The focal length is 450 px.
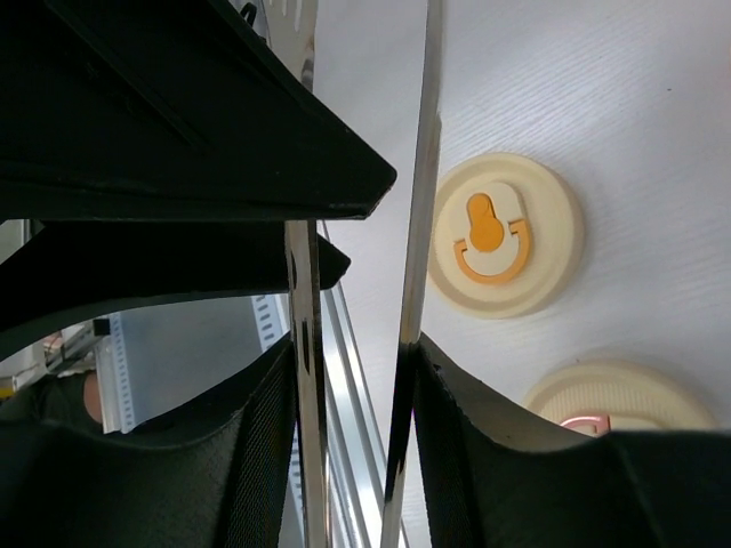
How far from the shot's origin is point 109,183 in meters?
0.072

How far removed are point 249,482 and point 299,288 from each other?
55 millimetres

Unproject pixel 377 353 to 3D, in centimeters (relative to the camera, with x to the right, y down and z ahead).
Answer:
(1.1, 6.6, 39.0)

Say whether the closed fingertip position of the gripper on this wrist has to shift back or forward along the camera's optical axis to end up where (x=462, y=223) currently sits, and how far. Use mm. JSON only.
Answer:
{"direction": "forward", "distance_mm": 173}

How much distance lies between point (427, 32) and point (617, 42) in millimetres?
145

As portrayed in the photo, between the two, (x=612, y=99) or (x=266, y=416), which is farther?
(x=612, y=99)

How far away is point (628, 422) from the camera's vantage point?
10.02 inches

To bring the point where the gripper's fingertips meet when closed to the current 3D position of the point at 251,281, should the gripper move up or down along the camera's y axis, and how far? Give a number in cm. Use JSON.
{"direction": "up", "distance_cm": 1.9}

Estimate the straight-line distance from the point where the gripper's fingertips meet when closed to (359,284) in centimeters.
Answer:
25.6

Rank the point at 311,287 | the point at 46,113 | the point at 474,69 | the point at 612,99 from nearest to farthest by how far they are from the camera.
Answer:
the point at 46,113 → the point at 311,287 → the point at 612,99 → the point at 474,69

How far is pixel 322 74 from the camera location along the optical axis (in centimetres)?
44.0

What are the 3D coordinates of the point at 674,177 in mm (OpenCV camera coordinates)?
(177, -58, 254)

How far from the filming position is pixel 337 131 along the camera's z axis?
89 millimetres

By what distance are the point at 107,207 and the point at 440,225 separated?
28.1cm

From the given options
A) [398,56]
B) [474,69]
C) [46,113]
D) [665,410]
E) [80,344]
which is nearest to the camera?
[46,113]

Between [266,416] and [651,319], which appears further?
[651,319]

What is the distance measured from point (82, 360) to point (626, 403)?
0.860 metres

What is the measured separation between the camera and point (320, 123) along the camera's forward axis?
8.9 cm

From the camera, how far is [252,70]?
87 mm

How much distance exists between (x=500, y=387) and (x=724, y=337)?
0.440 ft

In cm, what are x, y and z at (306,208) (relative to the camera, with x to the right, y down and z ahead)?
(-1.1, -1.3, 8.5)

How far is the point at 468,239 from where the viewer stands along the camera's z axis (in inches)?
12.53

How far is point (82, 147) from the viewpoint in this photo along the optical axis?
0.238 feet

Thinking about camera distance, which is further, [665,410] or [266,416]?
[665,410]

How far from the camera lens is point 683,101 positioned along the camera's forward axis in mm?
252

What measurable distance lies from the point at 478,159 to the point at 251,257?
22.7cm

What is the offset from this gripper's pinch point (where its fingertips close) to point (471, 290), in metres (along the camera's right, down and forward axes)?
(0.079, -0.011, 0.171)
